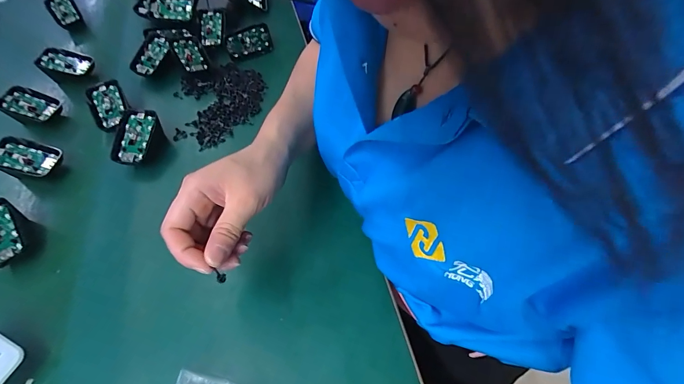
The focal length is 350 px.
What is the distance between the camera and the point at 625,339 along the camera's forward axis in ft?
0.511

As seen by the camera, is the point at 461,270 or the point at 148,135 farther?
the point at 148,135

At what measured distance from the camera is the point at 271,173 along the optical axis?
28.2 centimetres

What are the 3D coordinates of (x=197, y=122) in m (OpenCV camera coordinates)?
(-0.192, -0.093, 0.466)

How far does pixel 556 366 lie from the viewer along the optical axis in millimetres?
286

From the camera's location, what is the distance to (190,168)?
0.429 meters

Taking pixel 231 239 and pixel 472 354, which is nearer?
pixel 231 239

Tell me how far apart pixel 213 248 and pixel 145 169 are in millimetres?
222

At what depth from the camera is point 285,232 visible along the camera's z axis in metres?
0.372

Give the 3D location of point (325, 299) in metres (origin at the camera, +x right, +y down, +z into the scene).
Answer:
(-0.016, 0.102, 0.334)

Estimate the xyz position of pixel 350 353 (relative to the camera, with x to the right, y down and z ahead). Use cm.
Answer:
(0.7, 13.8, 29.9)

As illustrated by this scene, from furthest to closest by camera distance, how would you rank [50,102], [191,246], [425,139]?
[50,102] → [191,246] → [425,139]

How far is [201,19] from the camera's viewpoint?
552 mm

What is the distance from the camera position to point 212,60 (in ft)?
1.720

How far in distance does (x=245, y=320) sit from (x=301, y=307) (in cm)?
5.6

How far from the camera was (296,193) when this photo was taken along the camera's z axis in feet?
1.271

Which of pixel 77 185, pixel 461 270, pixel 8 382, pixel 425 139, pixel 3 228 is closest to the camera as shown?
pixel 425 139

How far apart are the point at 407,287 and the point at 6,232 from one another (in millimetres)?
413

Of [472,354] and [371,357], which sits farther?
[472,354]

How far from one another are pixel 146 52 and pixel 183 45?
0.179 feet

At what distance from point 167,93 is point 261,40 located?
0.160 meters

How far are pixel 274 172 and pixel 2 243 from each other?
0.312 meters

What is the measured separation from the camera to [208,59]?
0.519 metres
